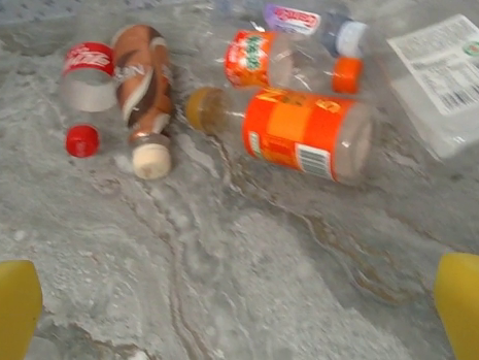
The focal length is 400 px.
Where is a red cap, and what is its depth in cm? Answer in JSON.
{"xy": [81, 139], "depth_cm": 36.4}
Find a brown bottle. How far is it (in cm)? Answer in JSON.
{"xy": [143, 74], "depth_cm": 37.7}
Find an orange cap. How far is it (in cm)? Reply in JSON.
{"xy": [347, 72], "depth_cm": 32.1}
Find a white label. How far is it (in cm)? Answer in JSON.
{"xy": [456, 64], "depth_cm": 27.8}
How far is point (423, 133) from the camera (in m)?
0.27
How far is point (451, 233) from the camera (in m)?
0.26
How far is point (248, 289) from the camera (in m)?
0.27
